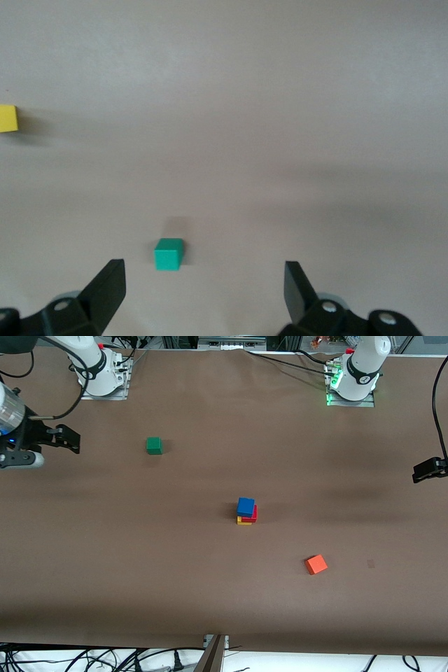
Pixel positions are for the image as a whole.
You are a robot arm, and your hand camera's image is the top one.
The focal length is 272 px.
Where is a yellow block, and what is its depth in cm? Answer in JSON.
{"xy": [7, 117], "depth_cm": 52.5}
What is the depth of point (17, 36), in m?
0.510
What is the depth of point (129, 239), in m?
0.605
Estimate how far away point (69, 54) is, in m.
0.513
